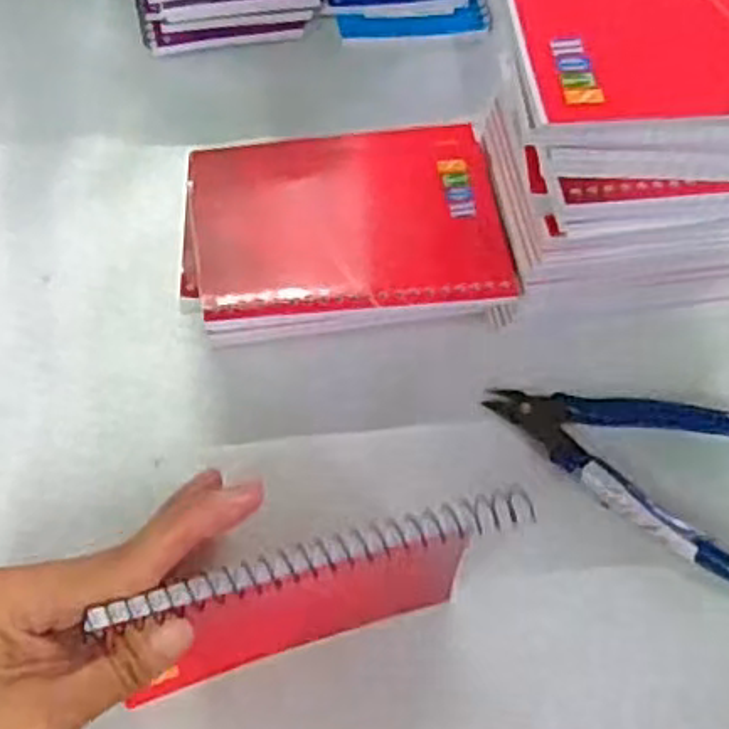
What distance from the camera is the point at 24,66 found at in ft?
1.613

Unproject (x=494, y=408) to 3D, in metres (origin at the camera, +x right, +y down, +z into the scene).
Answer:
(0.056, 0.018, 0.438)

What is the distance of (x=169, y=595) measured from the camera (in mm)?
310

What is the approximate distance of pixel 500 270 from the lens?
416 millimetres

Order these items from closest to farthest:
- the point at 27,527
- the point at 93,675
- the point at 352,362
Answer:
the point at 93,675
the point at 27,527
the point at 352,362

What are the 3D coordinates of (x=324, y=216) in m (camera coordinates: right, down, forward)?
(-0.017, -0.063, 0.409)

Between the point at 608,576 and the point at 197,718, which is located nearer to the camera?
the point at 197,718

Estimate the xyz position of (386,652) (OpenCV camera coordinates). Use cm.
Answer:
(0.8, 11.2, 39.9)

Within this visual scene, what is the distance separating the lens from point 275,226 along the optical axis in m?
0.404

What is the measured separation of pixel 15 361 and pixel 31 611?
144mm

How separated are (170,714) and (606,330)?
0.819ft

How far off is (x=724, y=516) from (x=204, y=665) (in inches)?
8.78

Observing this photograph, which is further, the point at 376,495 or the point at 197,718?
the point at 376,495

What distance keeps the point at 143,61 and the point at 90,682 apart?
12.56 inches

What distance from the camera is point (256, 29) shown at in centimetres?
51.0

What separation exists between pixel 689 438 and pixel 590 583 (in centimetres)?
8.1

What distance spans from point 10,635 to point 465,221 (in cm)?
24.3

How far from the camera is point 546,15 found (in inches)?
13.70

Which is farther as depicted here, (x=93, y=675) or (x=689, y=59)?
(x=689, y=59)

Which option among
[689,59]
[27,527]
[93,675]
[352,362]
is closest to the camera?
[93,675]

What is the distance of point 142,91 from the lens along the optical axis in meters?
0.490

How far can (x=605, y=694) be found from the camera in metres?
0.396

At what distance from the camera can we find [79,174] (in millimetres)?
465
